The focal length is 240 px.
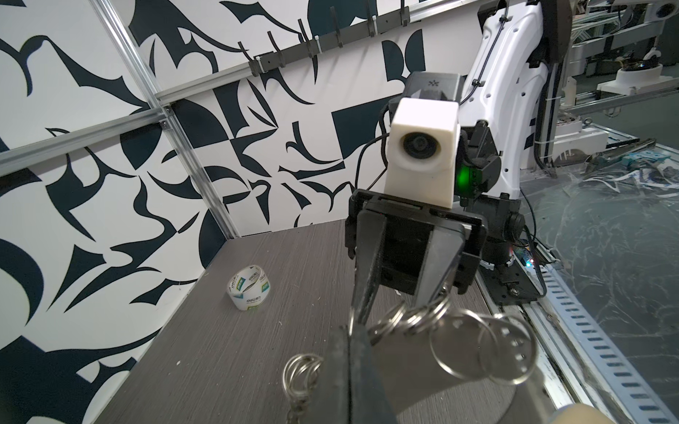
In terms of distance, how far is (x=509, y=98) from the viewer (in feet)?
1.124

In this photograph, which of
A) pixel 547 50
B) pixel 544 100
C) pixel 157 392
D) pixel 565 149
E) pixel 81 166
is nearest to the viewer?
pixel 547 50

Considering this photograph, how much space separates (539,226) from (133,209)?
0.943 meters

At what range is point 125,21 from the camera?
24.16 inches

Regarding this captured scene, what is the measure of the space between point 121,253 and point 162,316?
17.6 centimetres

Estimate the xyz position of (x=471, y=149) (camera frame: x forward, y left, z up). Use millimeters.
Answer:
(279, -155, 68)

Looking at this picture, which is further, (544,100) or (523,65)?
(544,100)

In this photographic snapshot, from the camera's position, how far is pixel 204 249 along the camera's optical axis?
31.50 inches

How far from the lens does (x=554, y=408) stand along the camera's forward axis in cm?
29.6

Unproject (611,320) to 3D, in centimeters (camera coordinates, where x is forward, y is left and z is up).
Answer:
(34.7, -39.4, -14.8)

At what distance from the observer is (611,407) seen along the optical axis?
11.09 inches

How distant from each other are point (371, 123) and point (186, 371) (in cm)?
67.2

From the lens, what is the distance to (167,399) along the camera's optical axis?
1.494 feet

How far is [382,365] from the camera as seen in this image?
0.100 meters

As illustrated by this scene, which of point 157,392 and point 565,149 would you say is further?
point 565,149

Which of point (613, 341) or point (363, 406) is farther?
point (613, 341)

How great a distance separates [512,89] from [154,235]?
818 mm

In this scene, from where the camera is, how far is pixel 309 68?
62.1 centimetres

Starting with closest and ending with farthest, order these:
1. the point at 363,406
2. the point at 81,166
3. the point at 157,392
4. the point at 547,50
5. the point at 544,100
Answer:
the point at 363,406 < the point at 547,50 < the point at 157,392 < the point at 81,166 < the point at 544,100

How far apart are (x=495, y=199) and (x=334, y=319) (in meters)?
0.355

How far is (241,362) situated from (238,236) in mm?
523

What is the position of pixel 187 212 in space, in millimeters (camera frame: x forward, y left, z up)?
(759, 464, 1)

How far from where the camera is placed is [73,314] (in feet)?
1.593
